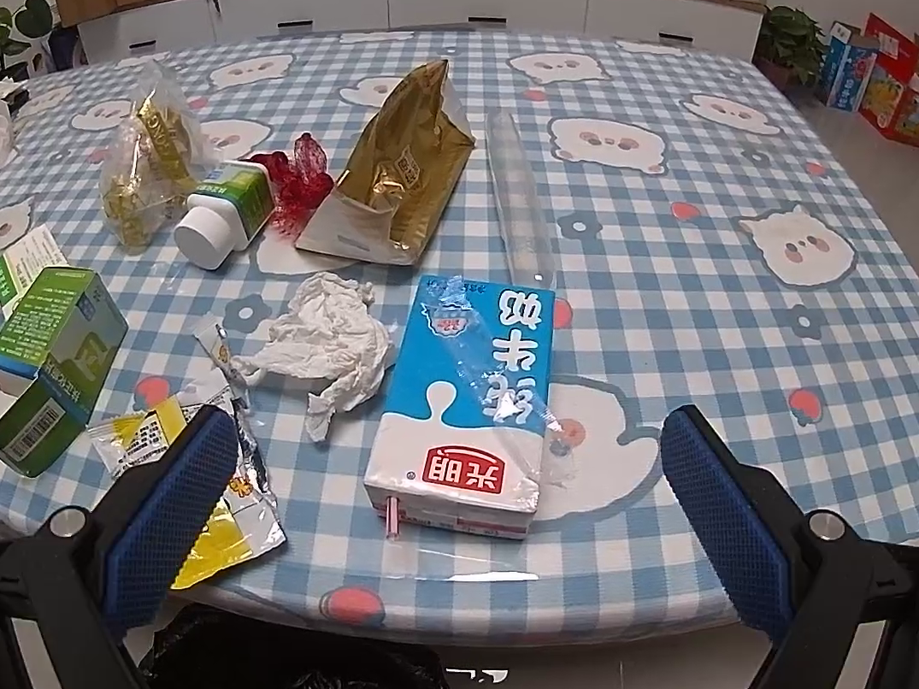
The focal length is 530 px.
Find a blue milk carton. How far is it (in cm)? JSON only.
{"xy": [457, 449], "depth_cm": 19.0}
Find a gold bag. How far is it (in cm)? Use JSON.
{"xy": [381, 214], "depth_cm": 27.3}
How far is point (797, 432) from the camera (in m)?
0.228
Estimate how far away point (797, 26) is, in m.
1.347
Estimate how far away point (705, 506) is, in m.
0.081
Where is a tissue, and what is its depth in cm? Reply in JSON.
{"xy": [329, 337], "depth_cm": 24.9}
